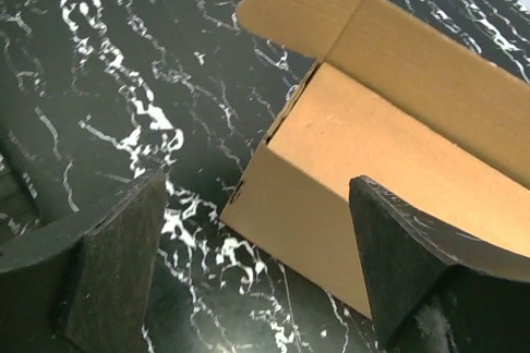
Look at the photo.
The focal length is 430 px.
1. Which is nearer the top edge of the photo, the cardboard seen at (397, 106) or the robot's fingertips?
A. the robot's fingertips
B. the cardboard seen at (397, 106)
B
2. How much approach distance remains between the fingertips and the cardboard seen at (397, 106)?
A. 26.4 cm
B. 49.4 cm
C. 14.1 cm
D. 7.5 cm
D
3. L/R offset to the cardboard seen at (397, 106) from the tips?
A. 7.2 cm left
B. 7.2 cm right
B
